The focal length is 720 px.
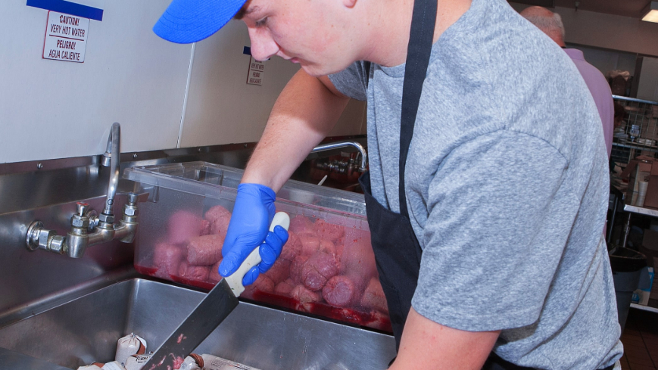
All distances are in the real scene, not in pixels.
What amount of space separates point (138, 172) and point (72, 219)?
0.97ft

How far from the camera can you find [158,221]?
193 cm

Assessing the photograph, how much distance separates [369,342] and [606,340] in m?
0.74

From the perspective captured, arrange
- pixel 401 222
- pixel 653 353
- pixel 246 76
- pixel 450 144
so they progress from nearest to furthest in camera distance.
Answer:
1. pixel 450 144
2. pixel 401 222
3. pixel 246 76
4. pixel 653 353

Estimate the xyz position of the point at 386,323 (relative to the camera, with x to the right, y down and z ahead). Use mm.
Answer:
(144, 346, 1818)

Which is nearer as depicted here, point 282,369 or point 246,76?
point 282,369

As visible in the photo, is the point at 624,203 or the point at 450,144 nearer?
the point at 450,144

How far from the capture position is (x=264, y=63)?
3075mm

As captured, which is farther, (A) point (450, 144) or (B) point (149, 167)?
(B) point (149, 167)

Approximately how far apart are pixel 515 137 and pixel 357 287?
1.03m

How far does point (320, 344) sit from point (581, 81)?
3.45ft

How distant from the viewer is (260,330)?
190cm

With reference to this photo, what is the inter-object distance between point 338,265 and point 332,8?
98 cm

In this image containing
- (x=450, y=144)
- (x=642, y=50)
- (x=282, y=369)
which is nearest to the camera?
(x=450, y=144)

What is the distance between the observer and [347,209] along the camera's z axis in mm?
2214

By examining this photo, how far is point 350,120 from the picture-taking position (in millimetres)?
4768

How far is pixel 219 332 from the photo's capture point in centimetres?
193

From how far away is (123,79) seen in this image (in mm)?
1999

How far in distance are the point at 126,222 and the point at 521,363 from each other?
1099 mm

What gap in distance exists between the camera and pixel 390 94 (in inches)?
43.2

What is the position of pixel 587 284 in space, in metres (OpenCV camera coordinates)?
(0.39, 0.15, 1.09)

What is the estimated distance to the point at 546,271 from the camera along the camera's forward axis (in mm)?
897

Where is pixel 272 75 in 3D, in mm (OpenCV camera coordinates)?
(-247, -484, 3169)
